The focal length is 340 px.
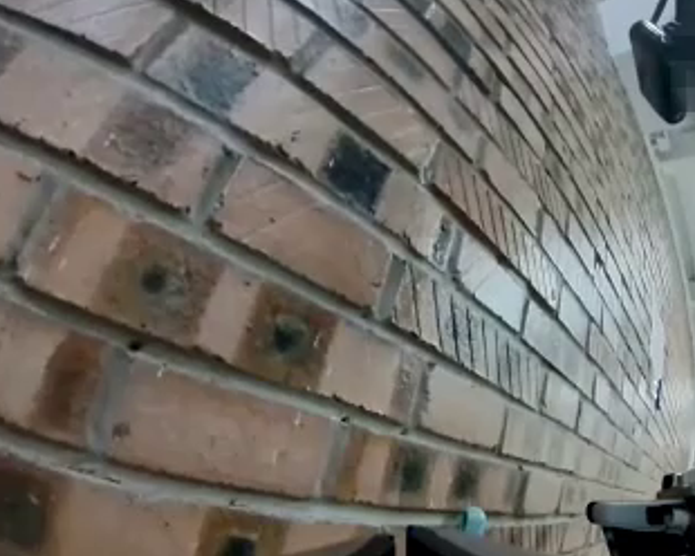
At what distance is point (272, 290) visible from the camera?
182mm

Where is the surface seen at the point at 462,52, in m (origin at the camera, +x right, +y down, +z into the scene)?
(0.116, -0.253, 0.342)

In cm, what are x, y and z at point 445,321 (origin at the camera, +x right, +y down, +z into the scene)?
(7.4, 3.2, 25.1)

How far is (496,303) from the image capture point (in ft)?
0.962

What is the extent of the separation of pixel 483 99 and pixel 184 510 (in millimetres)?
433

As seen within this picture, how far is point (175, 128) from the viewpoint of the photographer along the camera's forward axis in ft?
0.559

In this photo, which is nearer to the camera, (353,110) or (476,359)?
(353,110)

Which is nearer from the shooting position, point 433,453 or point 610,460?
point 433,453

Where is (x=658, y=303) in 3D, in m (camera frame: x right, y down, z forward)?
(1.006, 0.029, 0.845)

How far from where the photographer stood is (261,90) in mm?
201

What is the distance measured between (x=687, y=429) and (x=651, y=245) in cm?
196.9

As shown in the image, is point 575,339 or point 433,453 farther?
point 575,339

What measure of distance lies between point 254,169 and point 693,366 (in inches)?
136.95

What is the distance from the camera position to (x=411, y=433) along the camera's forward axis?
0.702 ft

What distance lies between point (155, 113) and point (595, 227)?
0.616 metres

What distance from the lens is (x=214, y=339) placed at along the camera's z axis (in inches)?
6.33

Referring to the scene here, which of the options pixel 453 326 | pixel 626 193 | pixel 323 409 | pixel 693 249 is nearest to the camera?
pixel 323 409

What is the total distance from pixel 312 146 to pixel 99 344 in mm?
158

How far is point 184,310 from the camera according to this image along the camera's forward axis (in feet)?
0.514

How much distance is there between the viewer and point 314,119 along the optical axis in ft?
0.717

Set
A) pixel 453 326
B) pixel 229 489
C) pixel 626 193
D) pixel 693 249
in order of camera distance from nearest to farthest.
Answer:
pixel 229 489 → pixel 453 326 → pixel 626 193 → pixel 693 249

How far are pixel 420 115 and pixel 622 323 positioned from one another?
23.42 inches

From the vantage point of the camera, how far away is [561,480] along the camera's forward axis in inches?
13.11
